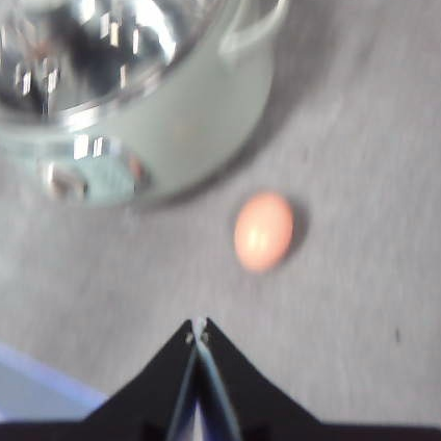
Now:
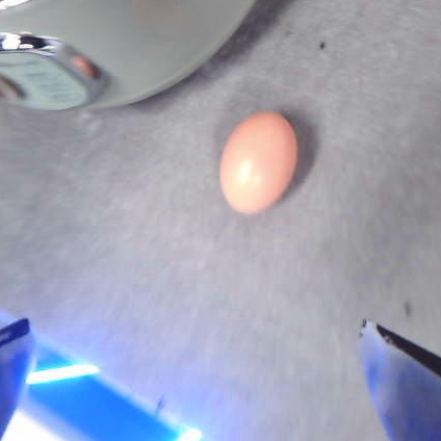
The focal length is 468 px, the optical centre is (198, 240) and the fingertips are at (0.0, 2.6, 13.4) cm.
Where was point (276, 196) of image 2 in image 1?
[279, 253]
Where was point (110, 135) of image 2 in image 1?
[148, 227]
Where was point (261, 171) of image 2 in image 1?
[266, 236]
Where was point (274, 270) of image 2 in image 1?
[283, 316]
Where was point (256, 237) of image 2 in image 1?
[266, 292]
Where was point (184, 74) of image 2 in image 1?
[204, 174]
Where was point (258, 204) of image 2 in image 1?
[265, 263]
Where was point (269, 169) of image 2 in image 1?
[272, 234]
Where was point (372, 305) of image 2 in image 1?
[366, 336]
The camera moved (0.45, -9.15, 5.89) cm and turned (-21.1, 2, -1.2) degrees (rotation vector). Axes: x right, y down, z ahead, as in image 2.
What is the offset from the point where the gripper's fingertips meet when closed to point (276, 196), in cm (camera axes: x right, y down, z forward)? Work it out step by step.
In image 1: (279, 253)
Lens distortion: small
With the camera's turn undone = (279, 253) rotated by (21.1, -2, 1.2) degrees = (268, 76)
Shift in y = 76 - 196 = -120 px
Pixels from centre = 76 - 240 = -164 px
Depth = (focal length * move down - pixels from centre * move ahead) / shift = (468 * (-9.15) - (-164) * 5.89) / (-120) = (-4282.2 - (-965.96)) / (-120) = -3316.24 / (-120) = 27.6 cm
Right of the camera = (x - centre x) * depth / focal length = (276 - 198) * 27.6 / 468 = 4.6 cm
Down from the camera = (y - centre y) * depth / focal length = (196 - 240) * 27.6 / 468 = -2.6 cm
Offset = (right, down, depth) - fingertips = (4.6, -2.6, 27.6) - (0.0, 2.6, 13.4) = (4.6, -5.2, 14.2) cm
Is that point where the fingertips would close? no
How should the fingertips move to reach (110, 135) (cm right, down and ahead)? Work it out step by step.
In image 1: (148, 227)
Lens distortion: small
With the camera's turn undone = (148, 227) rotated by (21.1, -2, 1.2) degrees = (129, 42)
Shift in y = 42 - 135 = -93 px
Pixels from centre = 42 - 240 = -198 px
Depth = (focal length * move down - pixels from centre * move ahead) / shift = (468 * (-9.15) - (-198) * 5.89) / (-93) = (-4282.2 - (-1166.22)) / (-93) = -3115.98 / (-93) = 33.5 cm
Right of the camera = (x - centre x) * depth / focal length = (110 - 198) * 33.5 / 468 = -6.3 cm
Down from the camera = (y - centre y) * depth / focal length = (135 - 240) * 33.5 / 468 = -7.5 cm
Offset = (right, down, depth) - fingertips = (-6.3, -7.5, 33.5) - (0.0, 2.6, 13.4) = (-6.3, -10.1, 20.1) cm
Is that point where the fingertips would close? no
